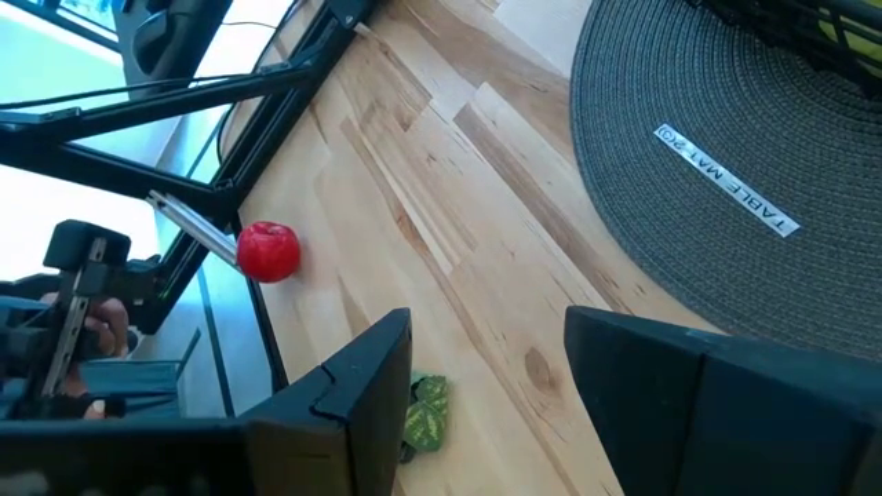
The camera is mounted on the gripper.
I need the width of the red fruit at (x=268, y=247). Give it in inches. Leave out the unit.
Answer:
2.4
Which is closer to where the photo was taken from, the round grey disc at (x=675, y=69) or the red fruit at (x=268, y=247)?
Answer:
round grey disc
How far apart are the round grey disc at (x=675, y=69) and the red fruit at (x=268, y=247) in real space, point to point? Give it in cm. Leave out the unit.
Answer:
39.4
